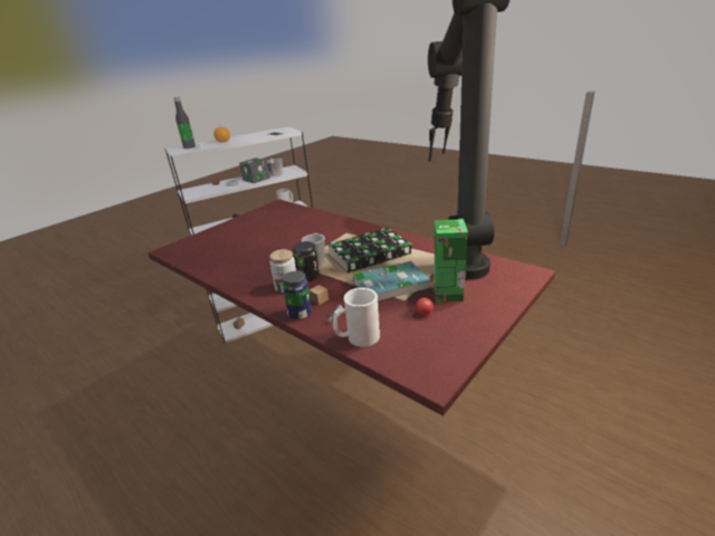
The straight-line distance between the spot at pixel x=334, y=243 and the jar @ x=306, y=259 is 18.9 centimeters.
Seen from the camera, the jar @ x=306, y=259 lies at a depth of 121.3 centimeters.
When the book @ x=392, y=280 and the spot at pixel x=378, y=332 are compared by distance to the camera, the closer is the spot at pixel x=378, y=332.
The spot at pixel x=334, y=243 has a depth from the camera of 138.0 centimeters.
